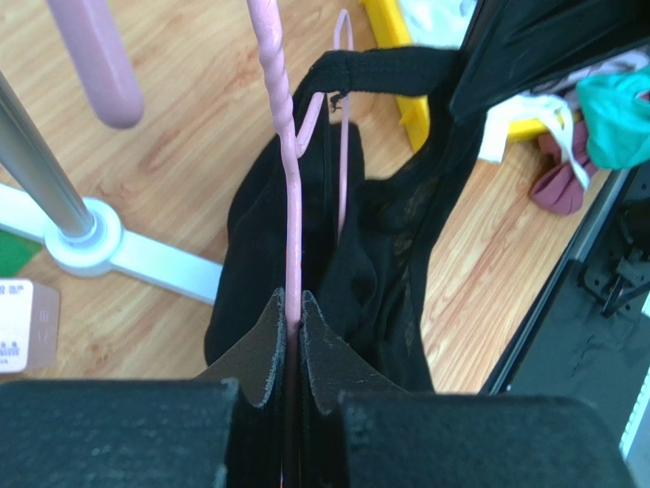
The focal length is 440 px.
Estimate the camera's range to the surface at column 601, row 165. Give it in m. About 0.44 m.
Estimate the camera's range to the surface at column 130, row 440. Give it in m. About 0.03 m.
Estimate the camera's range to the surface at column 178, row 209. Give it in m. About 0.38 m.
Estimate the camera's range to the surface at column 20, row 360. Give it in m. About 0.27 m.
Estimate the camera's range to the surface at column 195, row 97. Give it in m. About 0.41 m.
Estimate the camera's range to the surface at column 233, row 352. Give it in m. About 0.09 m.
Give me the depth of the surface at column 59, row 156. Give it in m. About 0.36 m.
